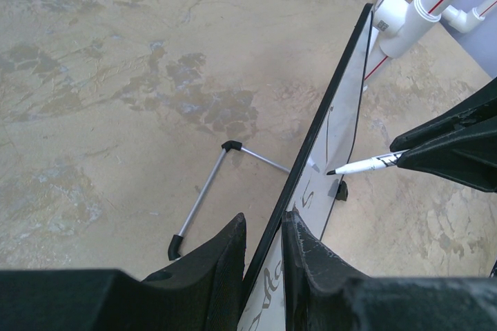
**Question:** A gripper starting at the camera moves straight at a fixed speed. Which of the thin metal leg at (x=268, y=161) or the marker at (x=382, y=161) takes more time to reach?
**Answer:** the thin metal leg

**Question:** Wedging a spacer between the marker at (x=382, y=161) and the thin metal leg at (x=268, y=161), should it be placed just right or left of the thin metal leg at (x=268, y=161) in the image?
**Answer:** right

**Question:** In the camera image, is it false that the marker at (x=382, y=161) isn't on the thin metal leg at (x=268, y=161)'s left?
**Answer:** no

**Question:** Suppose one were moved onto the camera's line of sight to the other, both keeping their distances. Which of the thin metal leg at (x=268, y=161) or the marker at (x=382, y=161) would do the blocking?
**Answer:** the marker

